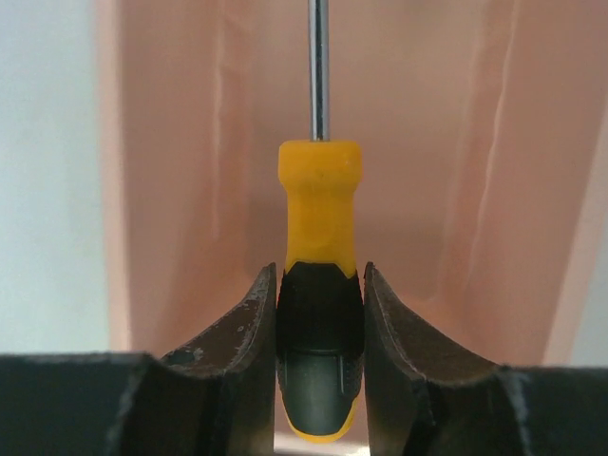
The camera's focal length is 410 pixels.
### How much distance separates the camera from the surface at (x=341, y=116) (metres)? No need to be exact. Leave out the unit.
0.29

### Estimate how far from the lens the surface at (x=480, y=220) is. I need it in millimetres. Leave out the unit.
295

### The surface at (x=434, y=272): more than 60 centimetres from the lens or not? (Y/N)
N

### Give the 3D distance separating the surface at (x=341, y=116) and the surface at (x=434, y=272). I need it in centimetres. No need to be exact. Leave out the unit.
14

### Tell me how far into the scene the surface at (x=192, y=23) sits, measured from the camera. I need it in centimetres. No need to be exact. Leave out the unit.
24

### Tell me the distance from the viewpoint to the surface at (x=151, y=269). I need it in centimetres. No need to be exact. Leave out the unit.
22

